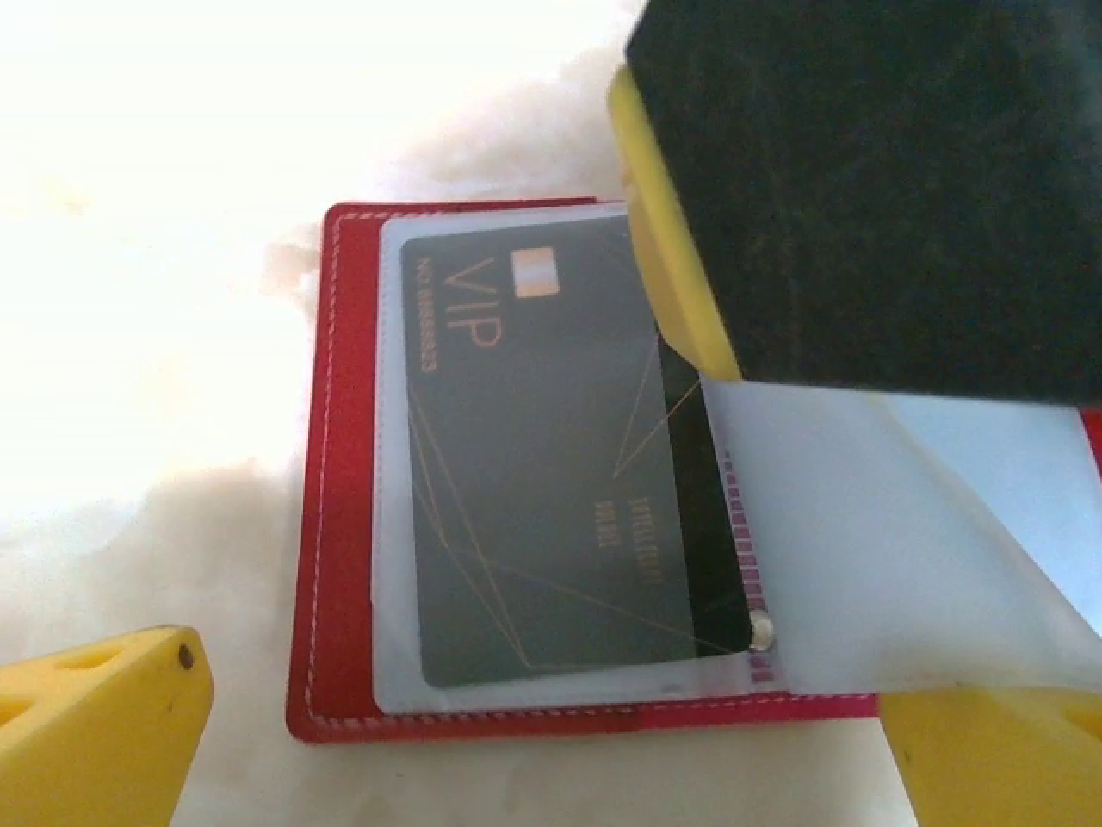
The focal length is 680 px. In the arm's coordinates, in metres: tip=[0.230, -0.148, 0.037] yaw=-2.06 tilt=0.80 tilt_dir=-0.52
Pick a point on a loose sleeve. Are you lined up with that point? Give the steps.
Loose sleeve: pixel (896, 517)
Going straight down, the gripper lands at: (541, 665)
Offset right in the picture ≈ 0.046 m
Offset up in the picture ≈ 0.019 m
Picture right, in the arm's axes = (cos(yaw), sin(yaw)) = (cos(-2.06), sin(-2.06)) = (-0.470, -0.883)
Picture up, in the arm's axes = (-sin(yaw), cos(yaw)) = (0.883, -0.470)
Move = offset right × picture right + offset up × picture up = 0.046 × (-0.470, -0.883) + 0.019 × (0.883, -0.470) = (-0.005, -0.050) m
Target = tip + move = (0.230, -0.148) + (-0.005, -0.050) = (0.225, -0.198) m
Distance to move = √((-0.005)² + (-0.050)²) = 0.050 m
Lined up (within 0.02 m)? 0.050 ≥ 0.02, so no
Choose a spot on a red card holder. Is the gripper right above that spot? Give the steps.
Red card holder: pixel (338, 517)
Going straight down, the gripper lands at: (541, 665)
Offset right in the picture ≈ -0.037 m
Offset up in the picture ≈ 0.025 m
Picture right, in the arm's axes = (cos(yaw), sin(yaw)) = (cos(-2.06), sin(-2.06)) = (-0.470, -0.883)
Picture up, in the arm's axes = (-sin(yaw), cos(yaw)) = (0.883, -0.470)
Move = offset right × picture right + offset up × picture up = -0.037 × (-0.470, -0.883) + 0.025 × (0.883, -0.470) = (0.039, 0.021) m
Target = tip + move = (0.230, -0.148) + (0.039, 0.021) = (0.269, -0.127) m
Distance to move = √(0.039² + 0.021²) = 0.044 m
Lined up (within 0.02 m)? 0.044 ≥ 0.02, so no
